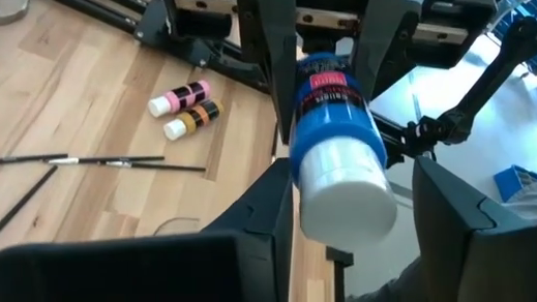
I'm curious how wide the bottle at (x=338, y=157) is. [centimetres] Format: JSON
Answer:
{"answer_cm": 2.8}
